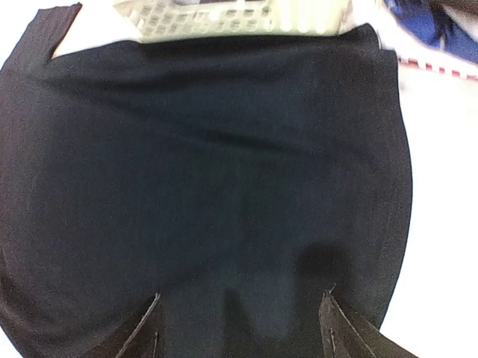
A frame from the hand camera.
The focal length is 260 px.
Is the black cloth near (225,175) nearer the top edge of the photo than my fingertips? yes
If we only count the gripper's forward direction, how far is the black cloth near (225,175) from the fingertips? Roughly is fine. about 0.11 m
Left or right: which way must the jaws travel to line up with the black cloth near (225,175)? left
